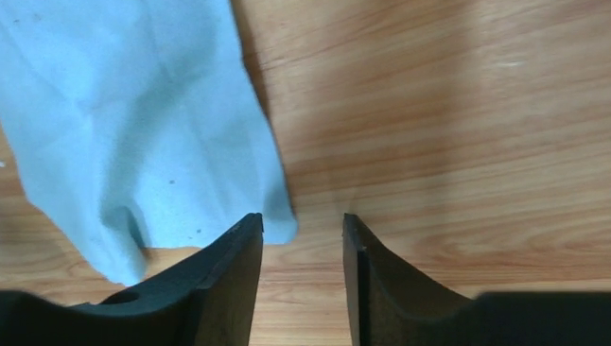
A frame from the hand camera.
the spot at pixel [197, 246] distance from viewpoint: 17.8 centimeters.
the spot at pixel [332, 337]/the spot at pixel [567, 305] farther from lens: The spot at pixel [332, 337].
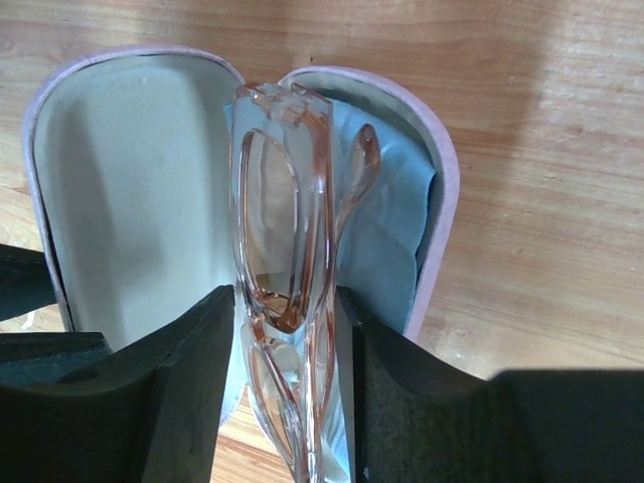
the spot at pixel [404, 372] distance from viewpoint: 7.5 centimeters.
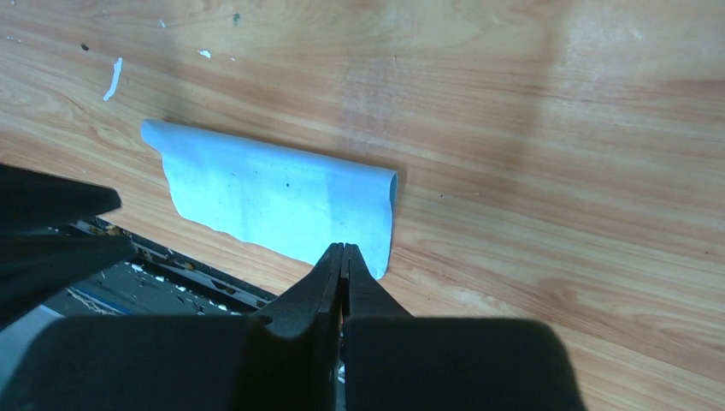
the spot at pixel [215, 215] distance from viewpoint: 21.9 centimeters.
